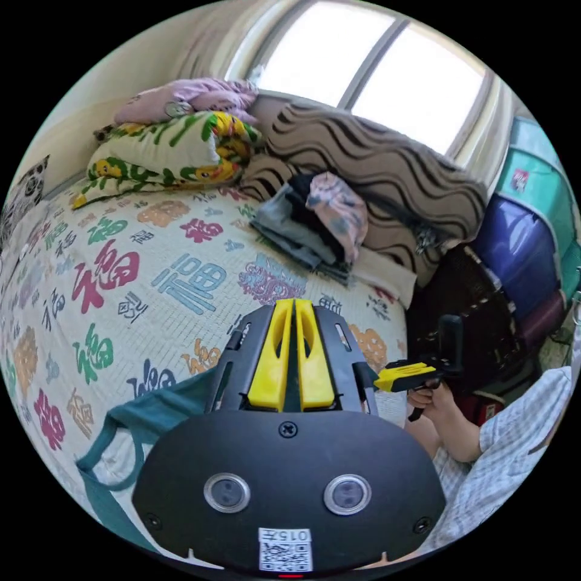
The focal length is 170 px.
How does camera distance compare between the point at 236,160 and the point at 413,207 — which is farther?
the point at 236,160

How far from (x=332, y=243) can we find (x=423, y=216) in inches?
18.57

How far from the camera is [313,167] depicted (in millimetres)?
602

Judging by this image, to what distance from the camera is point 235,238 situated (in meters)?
0.496

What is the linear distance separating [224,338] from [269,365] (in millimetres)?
270

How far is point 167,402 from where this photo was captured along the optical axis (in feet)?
0.648

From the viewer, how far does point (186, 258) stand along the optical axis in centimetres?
38.2

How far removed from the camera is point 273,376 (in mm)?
70

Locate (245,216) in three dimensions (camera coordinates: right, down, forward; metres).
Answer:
(-0.184, -0.306, 0.595)

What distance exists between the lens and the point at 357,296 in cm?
54.4

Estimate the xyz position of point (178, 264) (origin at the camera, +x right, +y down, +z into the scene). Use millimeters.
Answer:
(-285, -78, 363)

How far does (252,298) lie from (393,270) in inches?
24.24

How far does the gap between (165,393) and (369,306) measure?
1.923ft

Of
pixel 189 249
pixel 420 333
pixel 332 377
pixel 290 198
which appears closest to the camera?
pixel 332 377

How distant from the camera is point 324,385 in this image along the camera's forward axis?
0.065 m

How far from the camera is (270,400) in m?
0.060

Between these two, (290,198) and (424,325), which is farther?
(424,325)

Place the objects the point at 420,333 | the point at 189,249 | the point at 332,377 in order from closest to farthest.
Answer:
1. the point at 332,377
2. the point at 189,249
3. the point at 420,333

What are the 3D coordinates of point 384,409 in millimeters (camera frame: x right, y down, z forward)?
(224, 277, 328)

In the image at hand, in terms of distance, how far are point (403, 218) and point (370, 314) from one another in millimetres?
470

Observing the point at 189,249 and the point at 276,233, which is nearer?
the point at 189,249

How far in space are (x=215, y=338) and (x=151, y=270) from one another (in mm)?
240

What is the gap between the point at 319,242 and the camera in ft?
1.694
